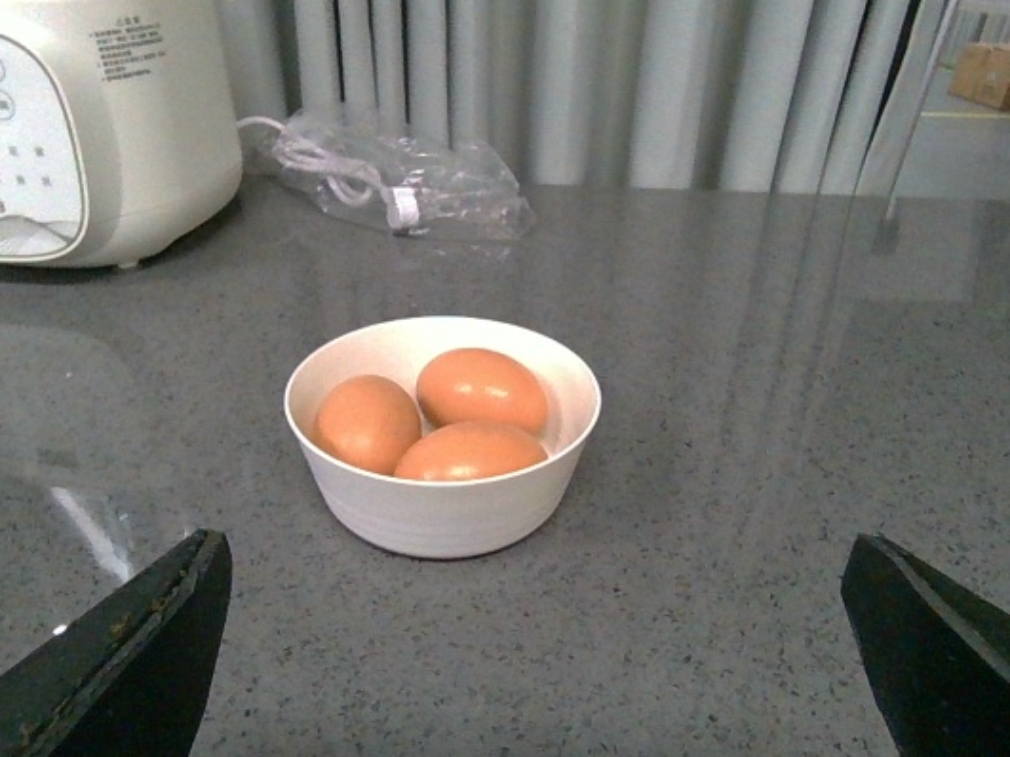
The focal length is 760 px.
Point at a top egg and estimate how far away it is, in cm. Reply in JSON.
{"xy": [468, 385], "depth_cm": 30.5}
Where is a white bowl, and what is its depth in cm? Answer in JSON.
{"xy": [444, 520], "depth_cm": 25.0}
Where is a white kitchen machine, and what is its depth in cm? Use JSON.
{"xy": [46, 111], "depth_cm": 41.1}
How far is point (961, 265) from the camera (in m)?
0.529
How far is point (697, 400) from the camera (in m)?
0.371
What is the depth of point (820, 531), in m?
0.289
